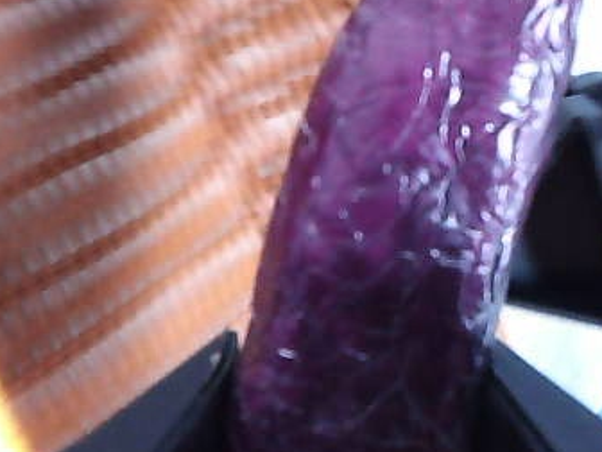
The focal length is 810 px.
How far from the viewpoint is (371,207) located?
96mm

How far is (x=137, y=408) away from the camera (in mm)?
95

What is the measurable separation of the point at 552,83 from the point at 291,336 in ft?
0.14

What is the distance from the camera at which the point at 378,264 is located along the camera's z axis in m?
0.10

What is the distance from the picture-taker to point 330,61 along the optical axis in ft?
0.34

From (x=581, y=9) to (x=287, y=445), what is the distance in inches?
2.53

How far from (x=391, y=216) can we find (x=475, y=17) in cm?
2.6

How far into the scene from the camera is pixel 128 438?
0.284 ft

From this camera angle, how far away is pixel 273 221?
0.10m

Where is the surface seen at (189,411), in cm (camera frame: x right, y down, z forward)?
(-1.2, 2.1, 9.3)

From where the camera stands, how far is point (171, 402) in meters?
0.10

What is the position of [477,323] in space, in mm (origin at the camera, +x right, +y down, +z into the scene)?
(22, 12, 99)

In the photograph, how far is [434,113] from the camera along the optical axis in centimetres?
9.5

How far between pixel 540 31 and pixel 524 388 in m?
0.04

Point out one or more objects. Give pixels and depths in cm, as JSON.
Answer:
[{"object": "dark purple eggplant", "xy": [418, 244], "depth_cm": 9.6}]
